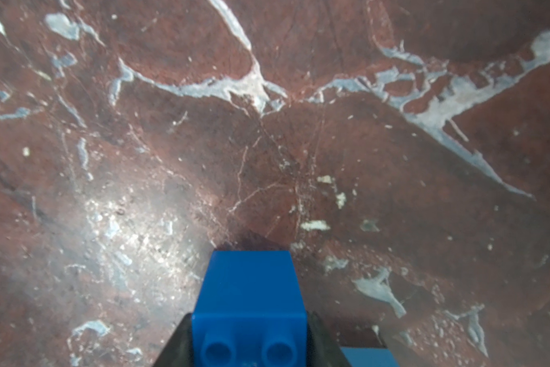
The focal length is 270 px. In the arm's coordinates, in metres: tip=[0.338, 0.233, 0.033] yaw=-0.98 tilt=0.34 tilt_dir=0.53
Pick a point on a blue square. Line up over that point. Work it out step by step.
Blue square: pixel (247, 289)
Going straight down, the gripper lands at: (251, 326)
Error right in the picture: about -0.002 m
Error up in the picture: about 0.016 m
Picture right, in the arm's axes = (cos(yaw), sin(yaw)) = (cos(-0.98), sin(-0.98)) = (0.557, -0.830)
Picture up, in the arm's axes = (-sin(yaw), cos(yaw)) = (0.830, 0.557)
Move = error right * picture right + error up * picture up = -0.002 * (0.557, -0.830) + 0.016 * (0.830, 0.557) = (0.012, 0.011) m
New position = tip + move = (0.338, 0.233) + (0.012, 0.011) = (0.350, 0.244) m
Distance to move = sqrt(0.012^2 + 0.011^2) = 0.016 m
Lined up before moving (within 0.02 m)? 0.016 < 0.02, so yes
